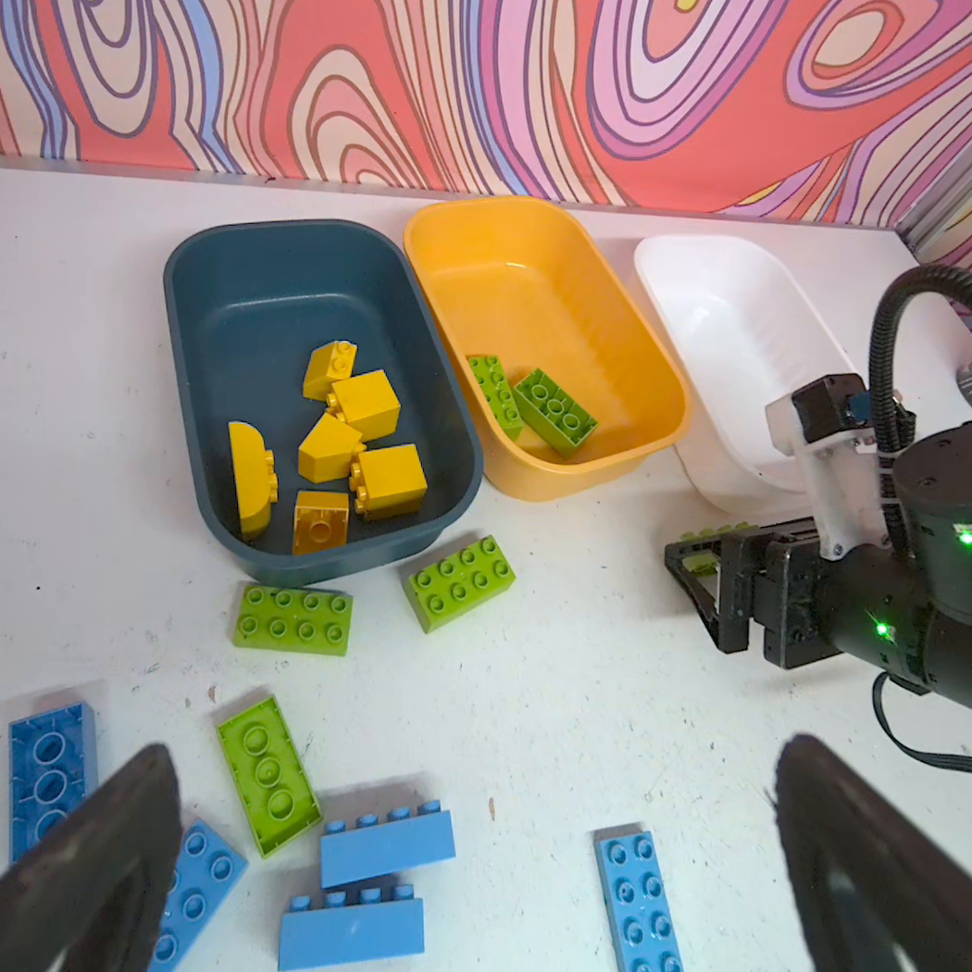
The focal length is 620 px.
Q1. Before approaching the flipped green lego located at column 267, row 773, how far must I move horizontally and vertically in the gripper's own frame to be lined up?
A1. 10.2 centimetres to the left, 20.3 centimetres down

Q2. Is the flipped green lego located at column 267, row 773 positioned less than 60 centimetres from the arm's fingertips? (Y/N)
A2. Y

